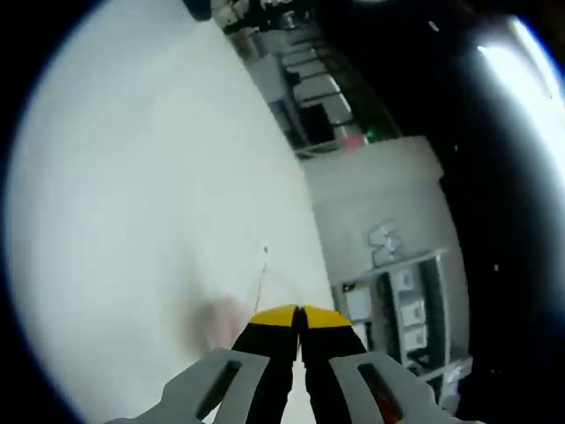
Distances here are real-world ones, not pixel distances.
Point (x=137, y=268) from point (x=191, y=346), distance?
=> Straight line: 0.069 m.
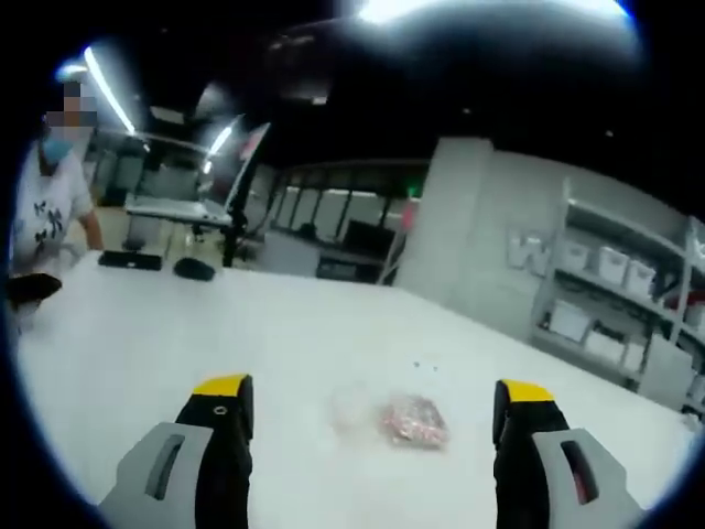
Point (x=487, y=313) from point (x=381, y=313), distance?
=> Straight line: 2.259 m.
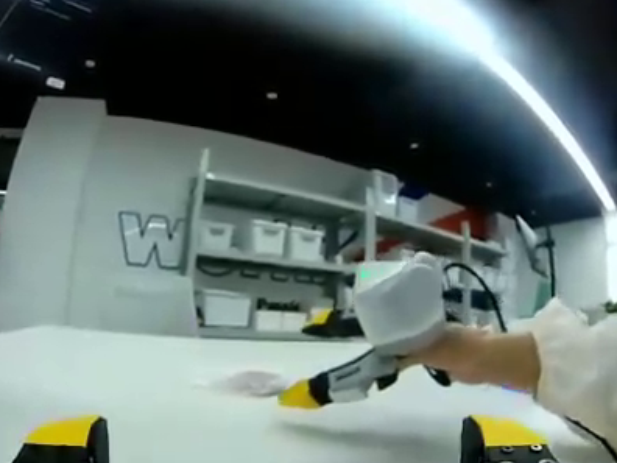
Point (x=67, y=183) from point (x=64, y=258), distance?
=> Straight line: 0.653 m.
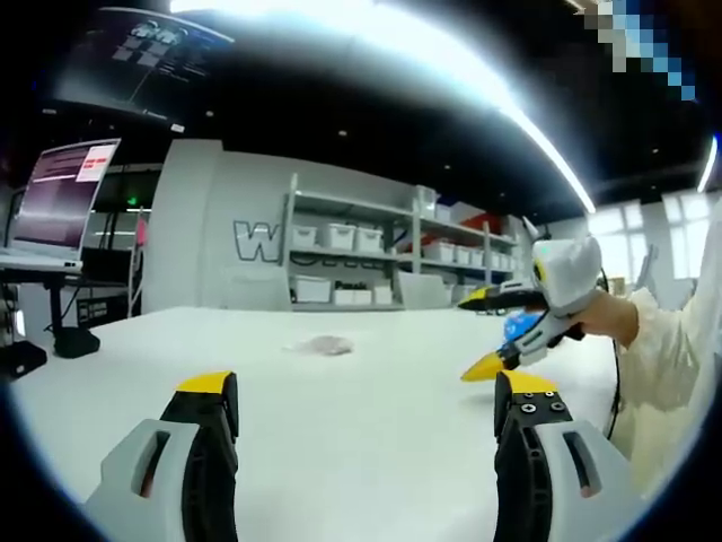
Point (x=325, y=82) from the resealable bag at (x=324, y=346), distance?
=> Straight line: 2.464 m.
